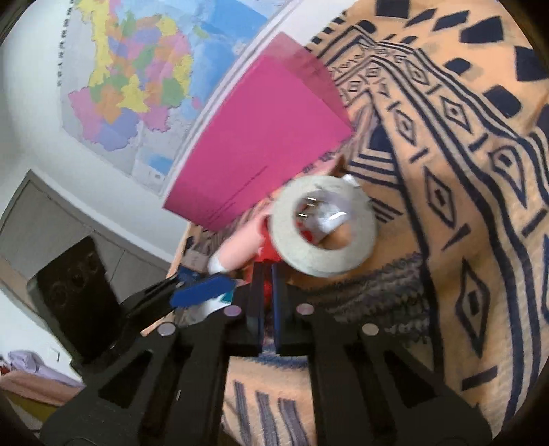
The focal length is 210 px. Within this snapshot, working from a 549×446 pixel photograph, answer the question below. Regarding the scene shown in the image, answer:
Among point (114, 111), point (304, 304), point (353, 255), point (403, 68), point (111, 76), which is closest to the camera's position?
point (304, 304)

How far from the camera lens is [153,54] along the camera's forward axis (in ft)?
1.11

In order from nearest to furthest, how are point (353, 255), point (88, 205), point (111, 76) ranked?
1. point (353, 255)
2. point (111, 76)
3. point (88, 205)

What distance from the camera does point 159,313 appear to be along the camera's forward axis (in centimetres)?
15.7

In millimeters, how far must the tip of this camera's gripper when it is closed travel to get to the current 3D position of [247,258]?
58

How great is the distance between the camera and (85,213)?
112.2cm

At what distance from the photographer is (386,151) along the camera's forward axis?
12.7cm

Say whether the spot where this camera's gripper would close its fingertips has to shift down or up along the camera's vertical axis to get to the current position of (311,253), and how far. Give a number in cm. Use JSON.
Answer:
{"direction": "up", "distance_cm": 1.8}

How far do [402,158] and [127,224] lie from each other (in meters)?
1.48

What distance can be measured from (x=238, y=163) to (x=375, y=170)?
14.4cm

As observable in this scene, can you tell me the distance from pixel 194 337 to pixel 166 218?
1031 mm

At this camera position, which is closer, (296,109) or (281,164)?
(296,109)

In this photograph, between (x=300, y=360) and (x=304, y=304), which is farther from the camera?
(x=300, y=360)

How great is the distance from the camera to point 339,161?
0.552 ft

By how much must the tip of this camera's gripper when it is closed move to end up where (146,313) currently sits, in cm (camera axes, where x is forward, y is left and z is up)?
(2.2, 10.7, -5.0)

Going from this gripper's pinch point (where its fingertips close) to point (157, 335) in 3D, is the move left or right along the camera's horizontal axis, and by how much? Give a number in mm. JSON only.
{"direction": "left", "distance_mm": 40}

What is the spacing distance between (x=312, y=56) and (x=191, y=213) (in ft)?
1.08

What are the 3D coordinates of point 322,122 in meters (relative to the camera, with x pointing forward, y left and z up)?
(0.169, -0.050, 0.082)

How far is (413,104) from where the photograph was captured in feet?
0.38

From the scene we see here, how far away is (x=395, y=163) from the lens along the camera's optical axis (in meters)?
0.12

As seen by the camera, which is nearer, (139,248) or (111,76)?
(111,76)

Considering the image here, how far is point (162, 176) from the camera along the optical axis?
0.72 meters

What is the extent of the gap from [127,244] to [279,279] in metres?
1.55

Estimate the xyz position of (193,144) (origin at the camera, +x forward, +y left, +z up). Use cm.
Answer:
(57.0, 21.5, 20.8)

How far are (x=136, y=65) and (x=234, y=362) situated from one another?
630mm

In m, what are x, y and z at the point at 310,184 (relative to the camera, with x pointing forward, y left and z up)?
(0.120, -0.026, 0.018)

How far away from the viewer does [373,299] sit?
3.45 inches
